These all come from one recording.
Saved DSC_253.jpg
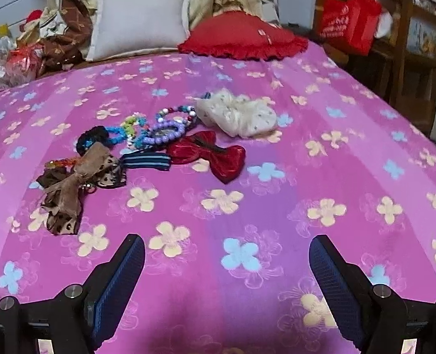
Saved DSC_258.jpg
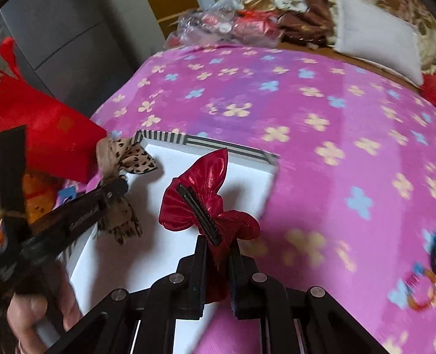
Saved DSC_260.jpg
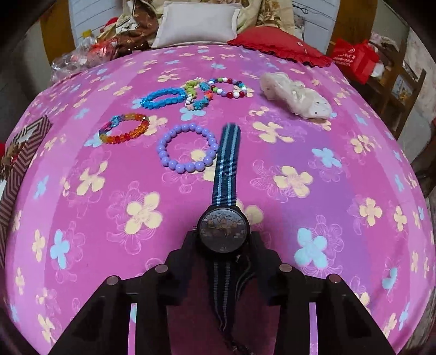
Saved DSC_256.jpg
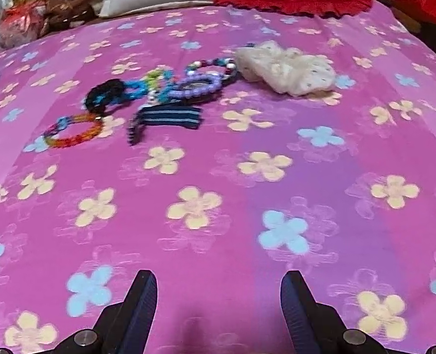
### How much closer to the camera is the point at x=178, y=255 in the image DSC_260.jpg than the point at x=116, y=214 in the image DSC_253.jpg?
17.5 centimeters

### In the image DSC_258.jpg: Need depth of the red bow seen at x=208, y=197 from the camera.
Approx. 12.8 centimeters

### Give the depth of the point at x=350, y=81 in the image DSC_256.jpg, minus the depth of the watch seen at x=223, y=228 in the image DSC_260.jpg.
26.1 centimeters

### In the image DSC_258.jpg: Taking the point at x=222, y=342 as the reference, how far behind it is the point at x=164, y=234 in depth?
Approx. 7.8 centimeters

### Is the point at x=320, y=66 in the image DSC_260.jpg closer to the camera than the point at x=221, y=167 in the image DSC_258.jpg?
No

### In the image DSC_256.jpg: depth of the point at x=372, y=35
Approx. 52.1 centimeters

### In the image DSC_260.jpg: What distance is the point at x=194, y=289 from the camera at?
Approx. 11.1 centimeters

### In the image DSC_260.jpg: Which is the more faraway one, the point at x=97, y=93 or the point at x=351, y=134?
The point at x=97, y=93

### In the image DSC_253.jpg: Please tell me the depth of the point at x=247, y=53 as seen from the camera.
Approx. 65.2 centimeters

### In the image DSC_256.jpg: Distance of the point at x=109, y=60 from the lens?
Approx. 47.2 centimeters

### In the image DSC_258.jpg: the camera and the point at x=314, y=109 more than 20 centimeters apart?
Yes

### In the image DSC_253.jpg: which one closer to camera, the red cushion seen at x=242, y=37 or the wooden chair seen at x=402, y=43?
The red cushion

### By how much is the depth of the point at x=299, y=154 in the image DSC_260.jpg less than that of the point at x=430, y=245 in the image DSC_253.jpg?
4.0 centimeters

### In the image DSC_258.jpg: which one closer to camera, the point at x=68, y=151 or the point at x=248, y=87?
The point at x=68, y=151

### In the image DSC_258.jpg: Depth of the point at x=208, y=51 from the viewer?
Approx. 52.7 centimeters

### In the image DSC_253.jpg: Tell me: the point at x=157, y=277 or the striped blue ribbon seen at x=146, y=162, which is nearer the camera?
The point at x=157, y=277

